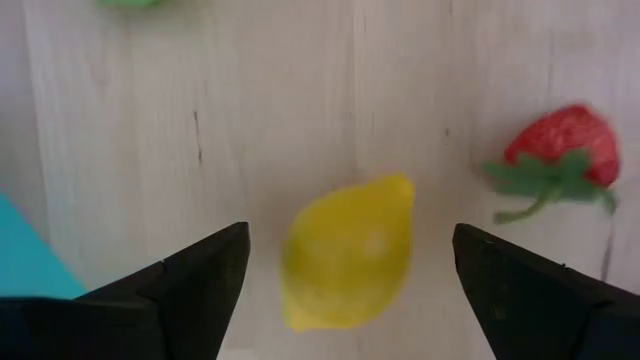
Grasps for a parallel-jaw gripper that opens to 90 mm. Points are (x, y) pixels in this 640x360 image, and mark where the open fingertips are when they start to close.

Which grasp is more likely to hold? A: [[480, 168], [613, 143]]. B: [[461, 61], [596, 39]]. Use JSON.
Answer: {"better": "A", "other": "misses"}

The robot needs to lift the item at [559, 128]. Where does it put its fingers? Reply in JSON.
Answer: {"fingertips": [[520, 259], [587, 44]]}

